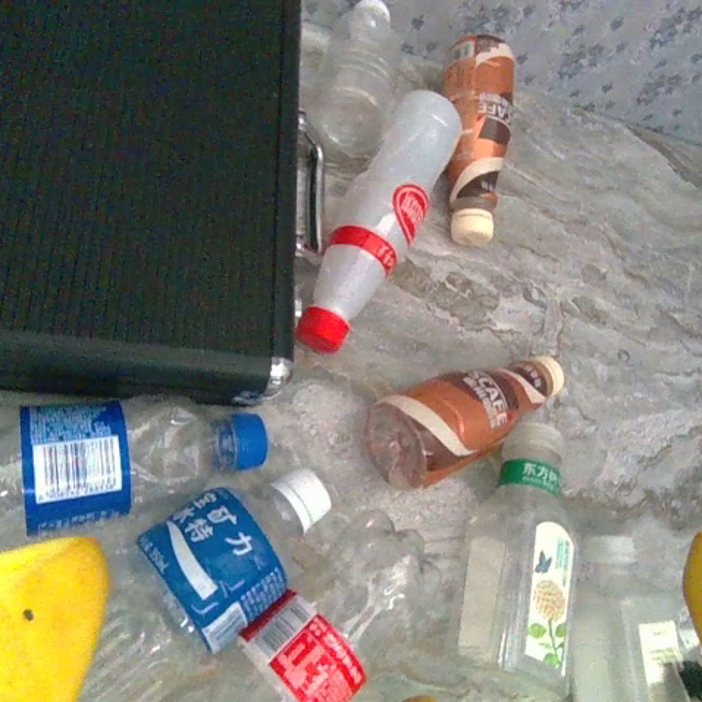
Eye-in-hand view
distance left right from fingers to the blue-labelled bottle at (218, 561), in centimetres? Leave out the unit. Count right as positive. -8
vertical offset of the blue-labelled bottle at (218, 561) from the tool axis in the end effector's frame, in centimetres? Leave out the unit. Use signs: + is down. 12
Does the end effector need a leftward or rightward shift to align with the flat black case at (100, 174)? left
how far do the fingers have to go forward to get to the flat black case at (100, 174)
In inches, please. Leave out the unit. 9
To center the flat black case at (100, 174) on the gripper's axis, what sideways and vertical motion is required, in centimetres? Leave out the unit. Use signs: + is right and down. [-14, -3]
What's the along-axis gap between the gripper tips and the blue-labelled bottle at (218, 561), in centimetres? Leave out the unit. 12
